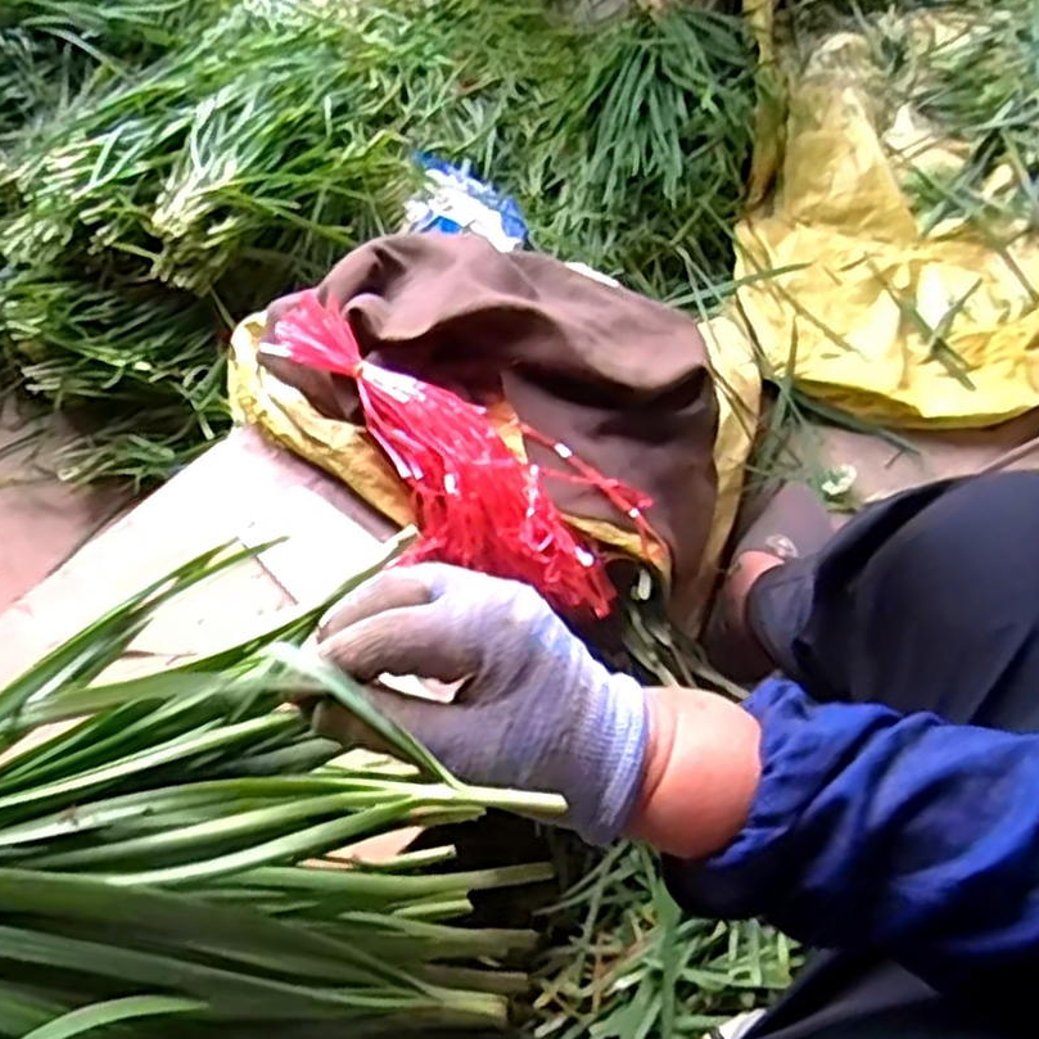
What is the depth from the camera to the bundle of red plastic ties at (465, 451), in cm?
71.9
